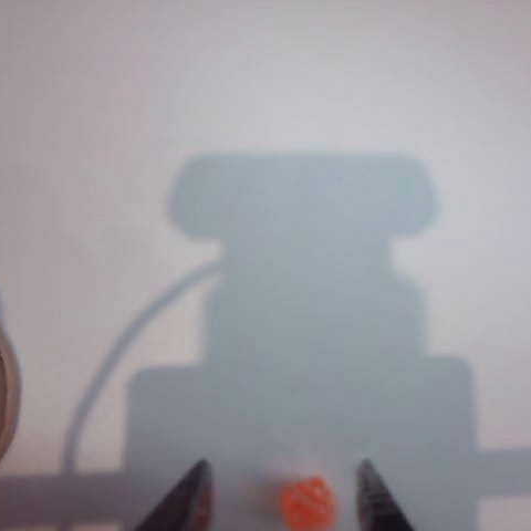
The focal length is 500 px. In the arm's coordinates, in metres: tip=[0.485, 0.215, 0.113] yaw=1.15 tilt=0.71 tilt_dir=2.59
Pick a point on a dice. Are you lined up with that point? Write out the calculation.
Dice: pixel (305, 502)
Where the gripper would land if it went straight down: (283, 412)
Error right in the image ≈ 0.008 m
Error up in the image ≈ -0.025 m
Image right, in the arm's axes = (cos(yaw), sin(yaw)) = (cos(1.15), sin(1.15)) = (0.408, 0.913)
Image up, in the arm's axes = (-sin(yaw), cos(yaw)) = (-0.913, 0.408)
Move = error right × image right + error up × image up = 0.008 × (0.408, 0.913) + (-0.025) × (-0.913, 0.408) = (0.026, -0.003) m
Target = tip + move = (0.485, 0.215) + (0.026, -0.003) = (0.511, 0.212) m
Length of the move = √(0.026² + (-0.003)²) = 0.026 m
Lined up (within 0.02 m)? 0.026 ≥ 0.02, so no
